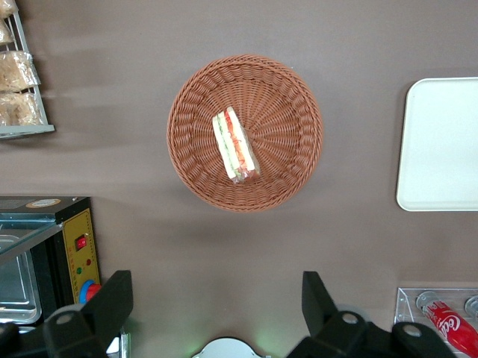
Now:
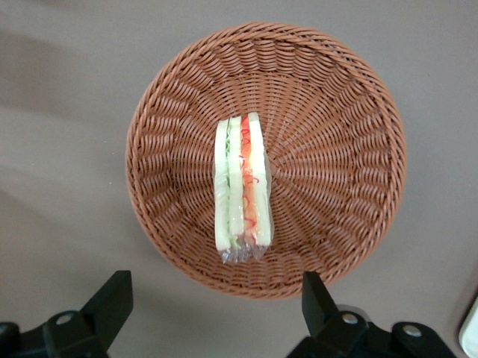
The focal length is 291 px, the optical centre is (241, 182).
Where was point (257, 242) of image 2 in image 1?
[248, 169]
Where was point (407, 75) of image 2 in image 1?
[309, 57]
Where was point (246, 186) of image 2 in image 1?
[235, 145]
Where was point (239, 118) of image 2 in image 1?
[222, 112]
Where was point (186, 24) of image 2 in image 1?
[177, 70]
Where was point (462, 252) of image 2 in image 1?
[379, 148]
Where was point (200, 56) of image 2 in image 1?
[191, 87]
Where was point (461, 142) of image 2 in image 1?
[354, 84]
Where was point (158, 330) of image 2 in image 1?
[217, 253]
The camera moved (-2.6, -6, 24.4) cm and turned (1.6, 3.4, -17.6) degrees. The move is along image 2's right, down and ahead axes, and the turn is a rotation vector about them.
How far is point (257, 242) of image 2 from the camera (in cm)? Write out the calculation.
Same point in image 1: (248, 169)
Lens distortion: small
Corrected for the turn = (248, 169) rotated by (-1.6, -3.4, 17.6) degrees = (233, 177)
Shift in y = 177 - 242 = -65 px
Pixels from centre = 177 - 182 = -5 px
Depth = (focal length * move down - pixels from centre * move ahead) / shift = (291 * (-6) - (-5) * 24.4) / (-65) = (-1746 - (-122)) / (-65) = -1624 / (-65) = 25.0 cm
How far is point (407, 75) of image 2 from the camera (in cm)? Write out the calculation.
Same point in image 1: (309, 57)
Lens distortion: small
Corrected for the turn = (309, 57) rotated by (-1.6, -3.4, 17.6) degrees = (323, 91)
Shift in x = 323 - 407 = -84 px
Pixels from centre = 323 - 241 = 82 px
Depth = (focal length * move right - pixels from centre * move ahead) / shift = (291 * (-2.6) - 82 * 24.4) / (-84) = (-756.6 - 2000.8) / (-84) = -2757.4 / (-84) = 32.8 cm
